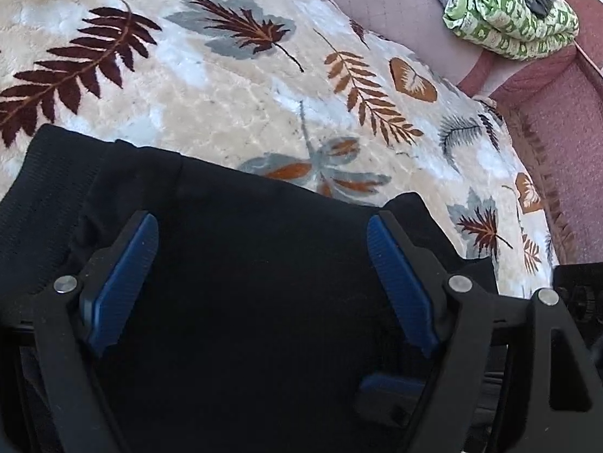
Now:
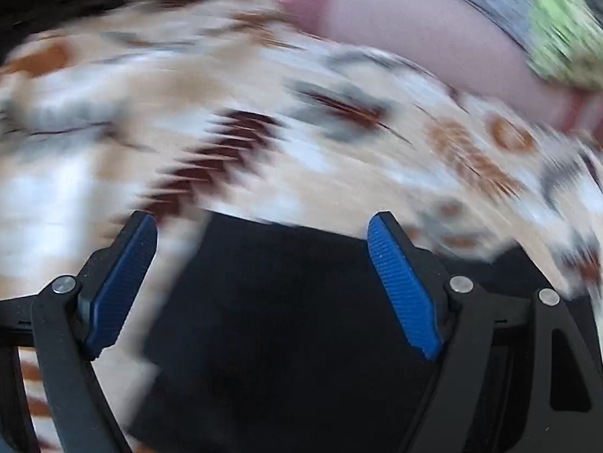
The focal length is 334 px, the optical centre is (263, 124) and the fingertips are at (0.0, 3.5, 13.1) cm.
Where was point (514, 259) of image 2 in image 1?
[414, 212]
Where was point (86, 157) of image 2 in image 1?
out of view
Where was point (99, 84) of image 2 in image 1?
out of view
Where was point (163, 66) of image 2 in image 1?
out of view
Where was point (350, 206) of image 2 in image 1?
[225, 129]
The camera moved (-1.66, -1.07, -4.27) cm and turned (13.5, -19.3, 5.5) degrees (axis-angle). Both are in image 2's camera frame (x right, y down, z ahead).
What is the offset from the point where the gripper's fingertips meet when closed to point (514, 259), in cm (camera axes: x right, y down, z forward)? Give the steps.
In image 1: (414, 212)
Lens distortion: too large to triangulate
Depth: about 21.2 cm
Right of the camera: about 22.0 cm
Down from the camera: about 11.7 cm
From the fingertips = (right, down, depth) - fingertips = (22.0, 11.7, 21.2) - (0.0, 3.5, 13.1) = (22.0, 8.2, 8.1) cm
Is that point where the fingertips would close? no
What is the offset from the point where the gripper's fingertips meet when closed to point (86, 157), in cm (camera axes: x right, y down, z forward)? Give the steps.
In image 1: out of view, so can't triangulate
Depth: about 21.6 cm
Right of the camera: about -12.7 cm
Down from the camera: about 2.4 cm
From the fingertips = (right, down, depth) - fingertips = (-12.7, 2.4, 21.6) - (0.0, 3.5, 13.1) = (-12.7, -1.1, 8.5) cm
Is that point where the fingertips would close? no
